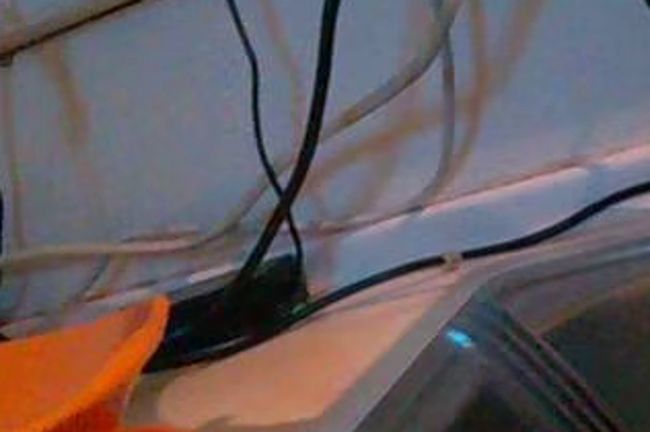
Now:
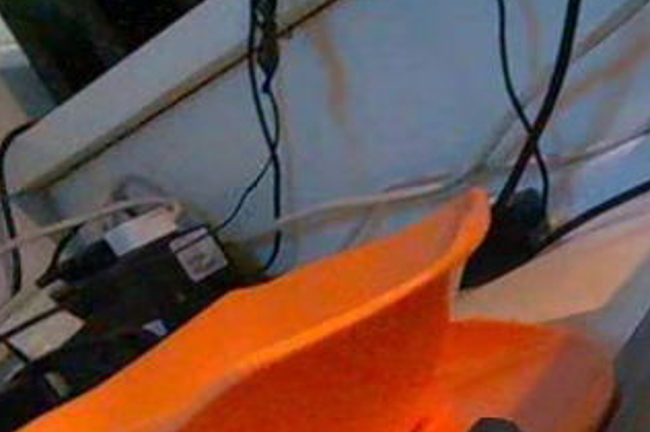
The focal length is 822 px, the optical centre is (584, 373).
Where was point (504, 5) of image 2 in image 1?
[258, 66]
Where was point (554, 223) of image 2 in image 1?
[313, 293]
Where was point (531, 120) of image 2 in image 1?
[283, 189]
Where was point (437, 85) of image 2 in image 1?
[187, 136]
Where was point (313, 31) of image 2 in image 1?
[47, 58]
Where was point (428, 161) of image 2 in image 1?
[176, 214]
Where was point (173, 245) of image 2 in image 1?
out of view
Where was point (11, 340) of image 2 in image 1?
out of view
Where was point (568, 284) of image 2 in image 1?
[300, 378]
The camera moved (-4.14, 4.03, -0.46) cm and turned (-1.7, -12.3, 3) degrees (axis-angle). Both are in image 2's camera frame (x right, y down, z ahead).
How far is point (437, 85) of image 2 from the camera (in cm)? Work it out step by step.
Match in image 1: (187, 136)
Lens distortion: small
With the camera's turn undone = (187, 136) rotated by (1.7, 12.3, -3) degrees = (373, 144)
Shift in x = 373 - 437 = -64 px
Pixels from centre = 373 - 584 = -211 px
Depth = (focal length * move right - pixels from centre * move ahead) / shift = (822 * (-4.14) - (-211) * (-0.46)) / (-64) = (-3403.08 - 97.06) / (-64) = -3500.14 / (-64) = 54.7 cm
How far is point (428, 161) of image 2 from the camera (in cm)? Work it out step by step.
Match in image 1: (176, 214)
Lens distortion: small
With the camera's turn undone = (176, 214) rotated by (1.7, 12.3, -3) degrees = (368, 218)
Shift in x = 368 - 428 = -60 px
Pixels from centre = 368 - 584 = -216 px
Depth = (focal length * move right - pixels from centre * move ahead) / shift = (822 * (-4.14) - (-216) * (-0.46)) / (-60) = (-3403.08 - 99.36) / (-60) = -3502.44 / (-60) = 58.4 cm
